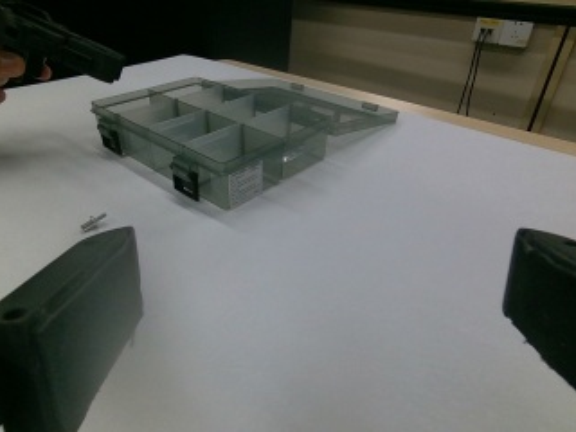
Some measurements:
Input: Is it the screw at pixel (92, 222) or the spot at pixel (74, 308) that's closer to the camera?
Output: spot at pixel (74, 308)
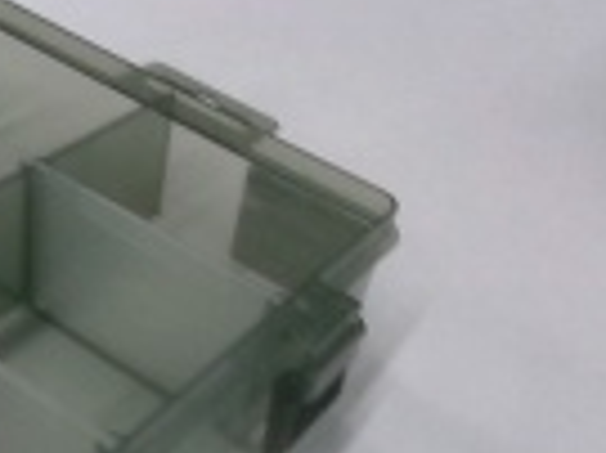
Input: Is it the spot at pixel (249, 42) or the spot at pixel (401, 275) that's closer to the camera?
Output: spot at pixel (401, 275)
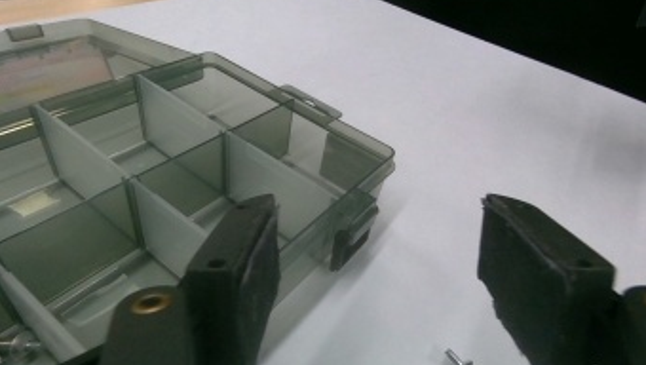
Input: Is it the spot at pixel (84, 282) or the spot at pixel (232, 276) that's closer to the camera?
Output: spot at pixel (232, 276)
